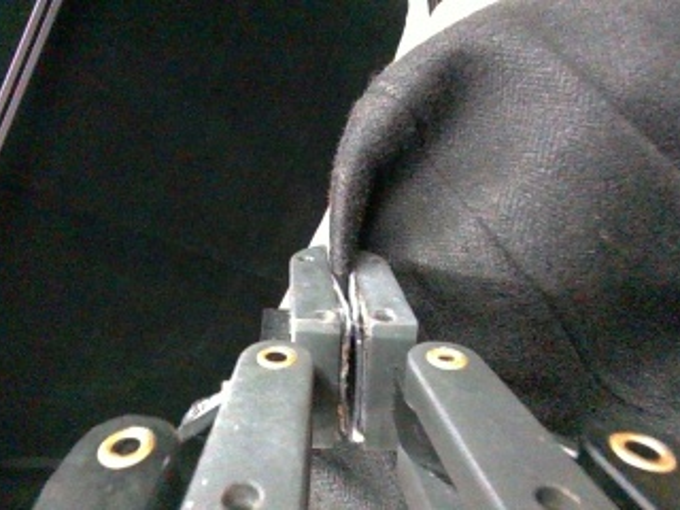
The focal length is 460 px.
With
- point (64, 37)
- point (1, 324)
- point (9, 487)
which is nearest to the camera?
point (64, 37)

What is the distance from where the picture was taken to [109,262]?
1118mm

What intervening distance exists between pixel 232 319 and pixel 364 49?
34.55 inches

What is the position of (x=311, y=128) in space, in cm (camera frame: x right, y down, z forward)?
(-8.4, -35.9, 130.7)

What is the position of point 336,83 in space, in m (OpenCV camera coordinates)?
(-0.012, -0.482, 1.304)

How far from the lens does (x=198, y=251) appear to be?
48.97 inches

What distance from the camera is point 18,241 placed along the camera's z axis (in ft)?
3.224

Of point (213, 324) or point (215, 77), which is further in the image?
point (213, 324)

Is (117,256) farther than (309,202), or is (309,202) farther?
(309,202)

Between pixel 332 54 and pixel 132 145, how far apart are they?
1.944ft

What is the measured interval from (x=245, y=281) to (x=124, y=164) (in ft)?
1.587

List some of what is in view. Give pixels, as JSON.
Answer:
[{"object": "black cloth", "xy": [566, 213]}]

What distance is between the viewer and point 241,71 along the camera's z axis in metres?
1.140

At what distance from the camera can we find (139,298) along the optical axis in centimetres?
119.6

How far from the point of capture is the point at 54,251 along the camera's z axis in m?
1.035

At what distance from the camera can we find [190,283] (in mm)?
1263

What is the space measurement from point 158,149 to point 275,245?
17.39 inches

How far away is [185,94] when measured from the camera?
3.559ft
